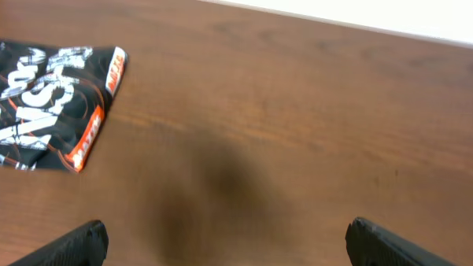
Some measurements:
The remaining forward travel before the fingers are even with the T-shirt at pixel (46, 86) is 22.9 centimetres.
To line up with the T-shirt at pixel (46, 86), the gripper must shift left.
